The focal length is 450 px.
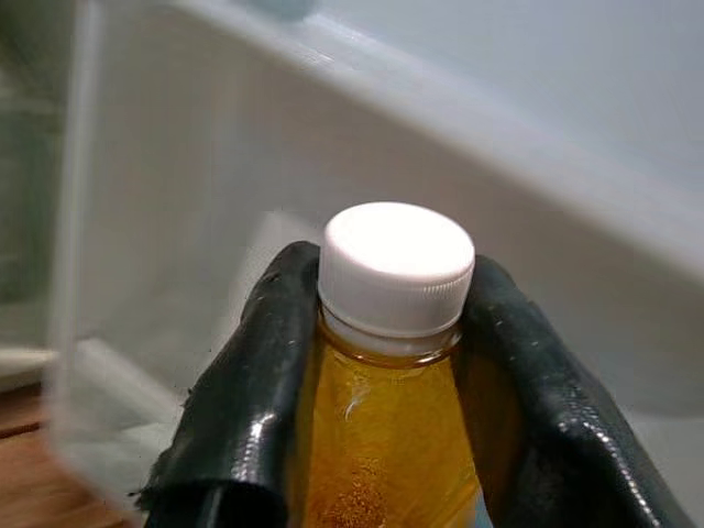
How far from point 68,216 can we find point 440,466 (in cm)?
21.9

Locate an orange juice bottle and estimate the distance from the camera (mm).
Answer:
(384, 439), 87 mm

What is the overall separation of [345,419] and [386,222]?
38mm

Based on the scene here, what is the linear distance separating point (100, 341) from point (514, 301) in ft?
0.931

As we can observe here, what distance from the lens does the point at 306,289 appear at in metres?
0.077

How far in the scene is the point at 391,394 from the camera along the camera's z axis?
0.080 m

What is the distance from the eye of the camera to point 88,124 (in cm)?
20.2

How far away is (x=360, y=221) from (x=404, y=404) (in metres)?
0.034

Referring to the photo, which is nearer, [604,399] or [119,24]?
[604,399]

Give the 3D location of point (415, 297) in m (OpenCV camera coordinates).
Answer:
(0.010, 0.006, 0.070)

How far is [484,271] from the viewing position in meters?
0.083

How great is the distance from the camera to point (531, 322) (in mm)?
68

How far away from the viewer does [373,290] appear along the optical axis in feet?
0.233

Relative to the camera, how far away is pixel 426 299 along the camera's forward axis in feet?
0.233

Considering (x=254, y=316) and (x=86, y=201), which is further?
(x=86, y=201)

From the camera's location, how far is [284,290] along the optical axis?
0.074 metres

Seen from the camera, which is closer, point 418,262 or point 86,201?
point 418,262

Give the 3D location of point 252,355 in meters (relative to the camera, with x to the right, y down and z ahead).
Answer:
(-0.013, 0.013, 0.061)
